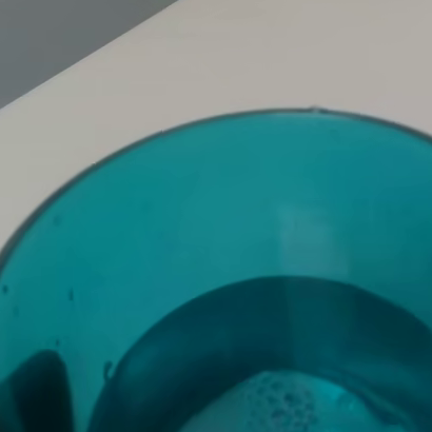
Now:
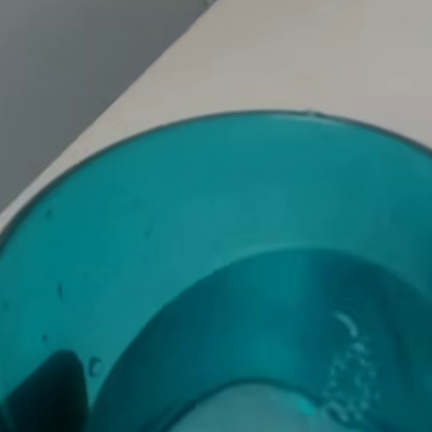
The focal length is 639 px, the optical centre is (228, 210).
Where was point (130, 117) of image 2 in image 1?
[167, 28]
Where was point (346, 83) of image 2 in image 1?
[409, 20]
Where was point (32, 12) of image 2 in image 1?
out of view
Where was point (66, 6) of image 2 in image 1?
out of view
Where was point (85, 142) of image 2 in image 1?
[116, 47]
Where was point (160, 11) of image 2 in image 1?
out of view
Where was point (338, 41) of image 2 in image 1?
out of view
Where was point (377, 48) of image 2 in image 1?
out of view
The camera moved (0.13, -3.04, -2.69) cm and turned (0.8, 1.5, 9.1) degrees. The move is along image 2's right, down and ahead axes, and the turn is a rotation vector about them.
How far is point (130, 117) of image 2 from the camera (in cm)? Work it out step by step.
Same point in image 1: (167, 28)
Lens distortion: small
Corrected for the turn = (167, 28) rotated by (-0.8, -1.5, -9.1) degrees = (123, 50)
Disparity in y = 50 − 117 = -67 px
Pixels from centre = 50 − 210 = -160 px
Depth = (focal length × move down − pixels from centre × move ahead) / disparity = (639 × (-3.04) − (-160) × (-2.69)) / (-67) = (-1942.56 − 430.4) / (-67) = -2372.96 / (-67) = 35.4 cm
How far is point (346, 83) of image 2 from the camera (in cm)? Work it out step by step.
Same point in image 1: (409, 20)
Lens distortion: small
Corrected for the turn = (409, 20) rotated by (-0.8, -1.5, -9.1) degrees = (359, 6)
Disparity in y = 6 − 83 = -77 px
Pixels from centre = 6 − 210 = -204 px
Depth = (focal length × move down − pixels from centre × move ahead) / disparity = (639 × (-3.04) − (-204) × (-2.69)) / (-77) = (-1942.56 − 548.76) / (-77) = -2491.32 / (-77) = 32.4 cm
